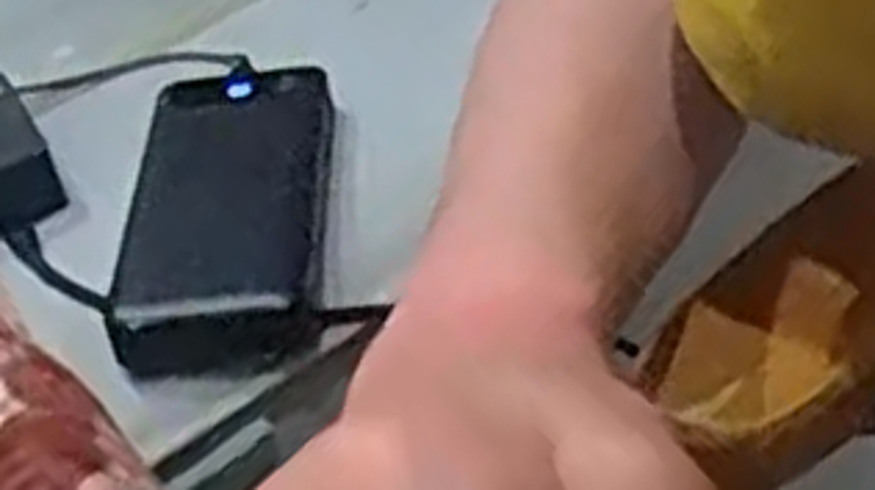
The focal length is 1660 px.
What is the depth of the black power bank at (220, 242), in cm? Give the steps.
Opposite edges: (220, 77), (220, 376)
Actual size ≈ 11.6 cm
Size in pixels = 376 - 77 = 299 px
Depth = focal length · actual size / size in pixels = 1660 · 11.6 / 299 = 64.4 cm
